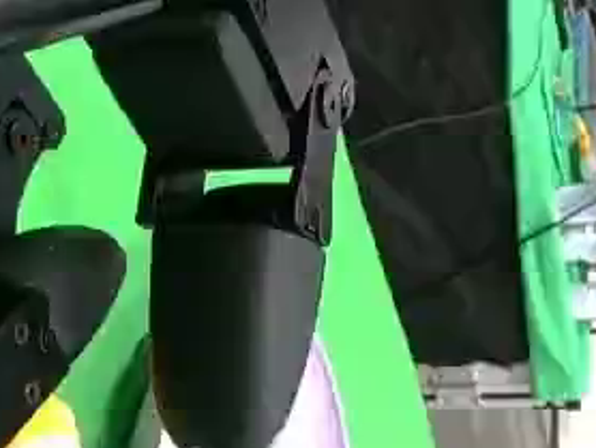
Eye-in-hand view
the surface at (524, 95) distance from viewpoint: 1000 mm
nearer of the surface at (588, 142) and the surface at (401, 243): the surface at (401, 243)
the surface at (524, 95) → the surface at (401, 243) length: 249 mm
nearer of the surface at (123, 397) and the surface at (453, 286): the surface at (123, 397)
